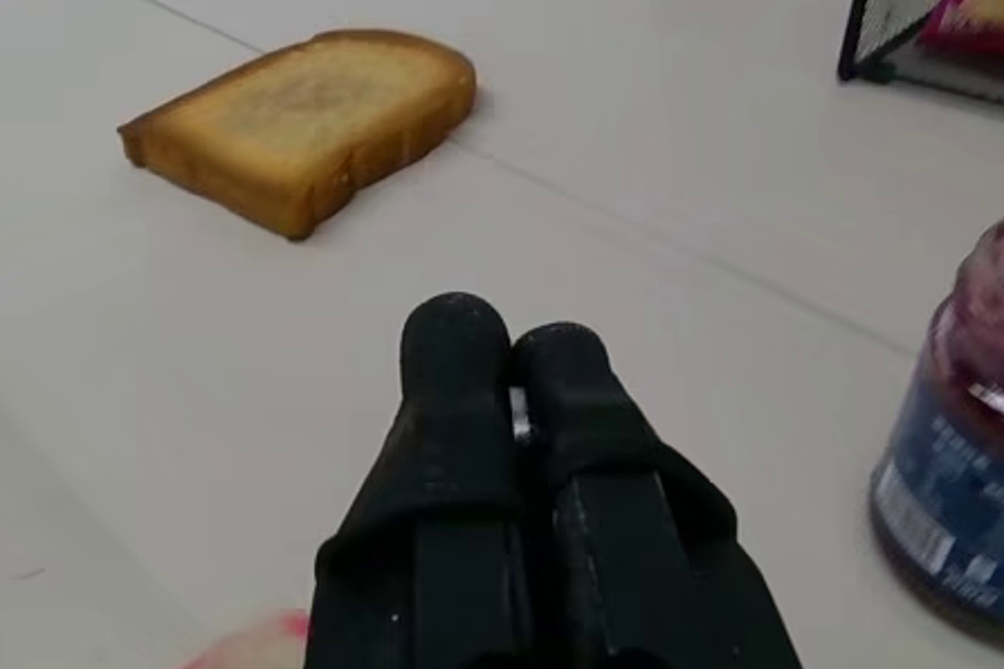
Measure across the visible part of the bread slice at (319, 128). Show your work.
Real size ≈ 13.7 cm
Endpoints: (193, 192), (463, 57)
Size in the image = sqrt((463 - 193)^2 + (192 - 57)^2) = 302 px
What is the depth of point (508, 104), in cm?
40.8
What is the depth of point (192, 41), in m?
0.503
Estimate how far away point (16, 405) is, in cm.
27.8
